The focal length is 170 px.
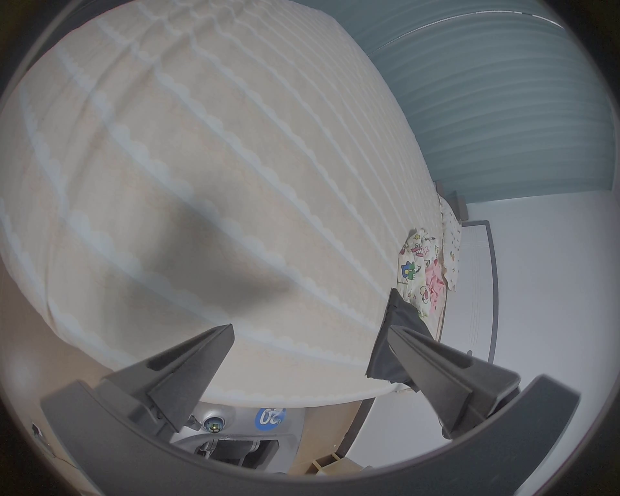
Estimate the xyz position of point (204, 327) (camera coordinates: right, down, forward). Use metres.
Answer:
(-0.093, 0.071, 0.125)

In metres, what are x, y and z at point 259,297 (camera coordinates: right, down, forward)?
(-0.051, 0.051, 0.165)

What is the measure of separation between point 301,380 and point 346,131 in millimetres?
436

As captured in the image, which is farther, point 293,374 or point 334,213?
point 334,213

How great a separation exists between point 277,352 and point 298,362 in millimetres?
40

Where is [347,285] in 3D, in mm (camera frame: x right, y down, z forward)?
(62, 60, 263)

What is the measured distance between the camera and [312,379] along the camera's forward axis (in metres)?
0.201

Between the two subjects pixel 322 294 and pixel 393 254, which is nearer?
pixel 322 294

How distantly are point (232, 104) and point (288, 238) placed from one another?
0.577 ft

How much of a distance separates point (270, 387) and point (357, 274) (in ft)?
0.703

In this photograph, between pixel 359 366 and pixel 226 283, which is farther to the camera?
pixel 359 366

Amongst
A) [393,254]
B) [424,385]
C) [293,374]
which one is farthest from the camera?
[393,254]

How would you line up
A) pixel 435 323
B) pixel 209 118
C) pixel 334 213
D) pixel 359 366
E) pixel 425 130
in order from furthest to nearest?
1. pixel 425 130
2. pixel 435 323
3. pixel 359 366
4. pixel 334 213
5. pixel 209 118

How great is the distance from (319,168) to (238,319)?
0.223 m

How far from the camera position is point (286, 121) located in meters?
0.198

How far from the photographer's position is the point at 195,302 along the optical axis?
12.3 cm

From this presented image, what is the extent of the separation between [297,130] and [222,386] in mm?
327

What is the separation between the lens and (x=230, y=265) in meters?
0.148

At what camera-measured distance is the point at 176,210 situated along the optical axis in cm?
11.8

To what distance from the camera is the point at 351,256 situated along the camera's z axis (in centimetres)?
27.5

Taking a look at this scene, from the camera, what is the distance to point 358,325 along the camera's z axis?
0.279 m

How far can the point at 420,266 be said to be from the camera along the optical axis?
0.411 meters

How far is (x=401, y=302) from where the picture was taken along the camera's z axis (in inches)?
14.80
